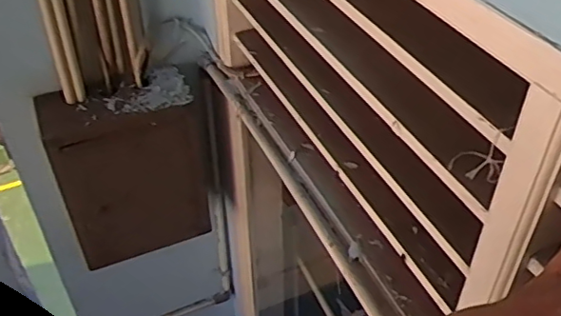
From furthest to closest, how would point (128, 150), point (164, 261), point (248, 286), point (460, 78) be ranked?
point (248, 286) > point (164, 261) > point (128, 150) > point (460, 78)

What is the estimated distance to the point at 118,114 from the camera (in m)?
1.151

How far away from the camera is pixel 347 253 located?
84.1 centimetres

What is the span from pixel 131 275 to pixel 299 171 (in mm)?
825

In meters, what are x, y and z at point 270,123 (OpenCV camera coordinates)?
(-0.018, -0.063, 1.054)

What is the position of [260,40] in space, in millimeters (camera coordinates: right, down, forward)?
(-40, -228, 1122)

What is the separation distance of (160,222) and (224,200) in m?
0.281

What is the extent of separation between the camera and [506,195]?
495 millimetres

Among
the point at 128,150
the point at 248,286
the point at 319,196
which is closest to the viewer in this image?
the point at 319,196

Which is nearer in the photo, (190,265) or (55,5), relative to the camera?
(55,5)

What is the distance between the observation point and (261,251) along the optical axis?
1.770 meters

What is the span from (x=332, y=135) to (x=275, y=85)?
251 millimetres

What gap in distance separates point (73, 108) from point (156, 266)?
0.630 meters

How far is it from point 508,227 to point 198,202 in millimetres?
897

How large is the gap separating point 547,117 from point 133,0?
0.951 metres

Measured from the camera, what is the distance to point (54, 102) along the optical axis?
46.75 inches

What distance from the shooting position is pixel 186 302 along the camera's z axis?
1778mm

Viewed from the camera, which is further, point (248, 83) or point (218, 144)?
point (218, 144)

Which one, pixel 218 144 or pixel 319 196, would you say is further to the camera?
pixel 218 144

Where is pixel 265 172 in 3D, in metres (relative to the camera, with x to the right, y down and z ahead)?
(-0.039, 0.039, 1.517)

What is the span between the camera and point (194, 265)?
1.684m

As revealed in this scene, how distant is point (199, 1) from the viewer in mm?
1219

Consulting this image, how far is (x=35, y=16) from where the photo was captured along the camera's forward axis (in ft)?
3.214
